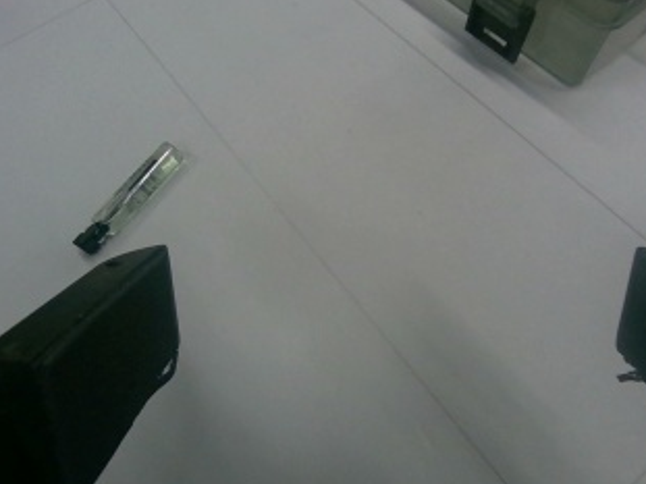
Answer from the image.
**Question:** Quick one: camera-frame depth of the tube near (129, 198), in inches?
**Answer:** 7.2

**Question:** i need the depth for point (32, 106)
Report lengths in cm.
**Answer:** 21.2

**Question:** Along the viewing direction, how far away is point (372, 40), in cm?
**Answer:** 20.2

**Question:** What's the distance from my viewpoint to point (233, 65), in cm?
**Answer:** 20.7

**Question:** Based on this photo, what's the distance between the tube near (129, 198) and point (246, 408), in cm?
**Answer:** 9.5

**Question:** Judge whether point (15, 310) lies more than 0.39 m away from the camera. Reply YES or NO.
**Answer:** NO

